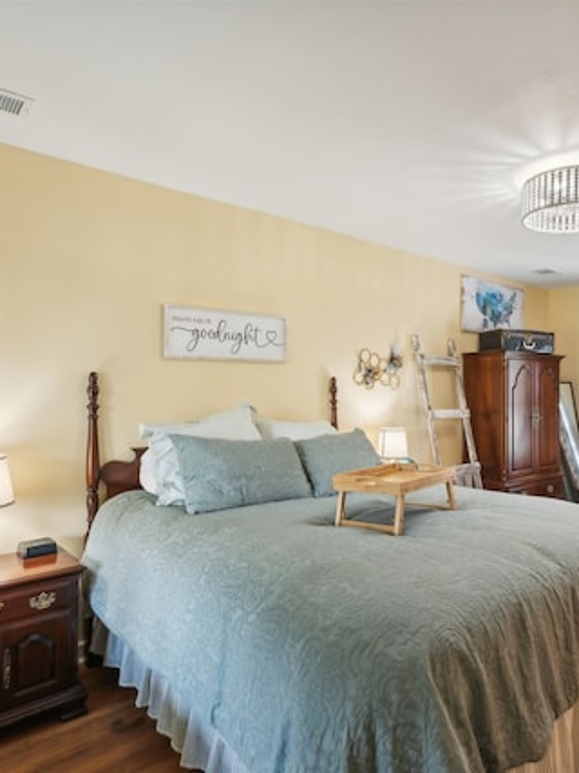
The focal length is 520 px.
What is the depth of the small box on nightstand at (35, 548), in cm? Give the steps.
Opposite edges: (17, 551), (57, 544)
Real span ≈ 16.9 cm
Span in the image = sqrt((57 - 17)^2 + (551 - 544)^2) = 41 px
Distance = focal length * real span / span in the image = 520 * 16.9 / 41 = 214.3 cm
